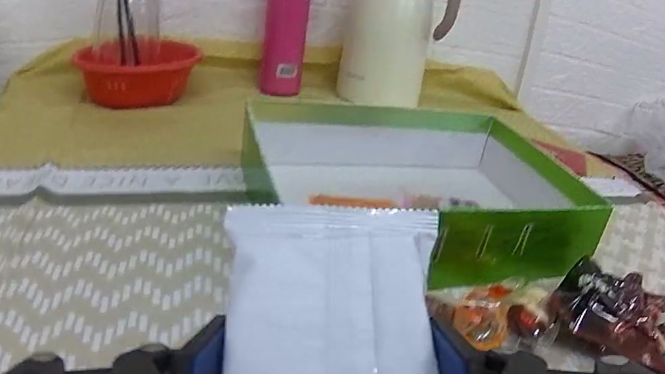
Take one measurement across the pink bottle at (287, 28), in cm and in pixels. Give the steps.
True size: about 6.1 cm
Edges: (265, 26), (307, 31)
Size in the image = sqrt((307 - 265)^2 + (31 - 26)^2) = 42 px
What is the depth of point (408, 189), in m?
0.503
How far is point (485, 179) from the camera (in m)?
0.555
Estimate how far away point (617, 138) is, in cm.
106.6
